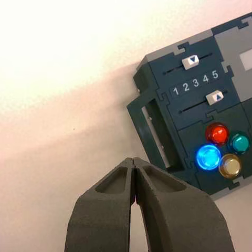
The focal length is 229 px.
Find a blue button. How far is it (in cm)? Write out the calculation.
Location: (208, 156)
Endpoints: (204, 145), (212, 170)
Size in the image = sqrt((212 - 204)**2 + (170 - 145)**2) = 26 px
Actual size ~ 3.6 cm
Depth = focal length * actual size / size in the image = 229 * 3.6 / 26 = 31.7 cm
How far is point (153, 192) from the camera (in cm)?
9.2
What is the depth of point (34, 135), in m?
0.37
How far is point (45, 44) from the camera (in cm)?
37.1
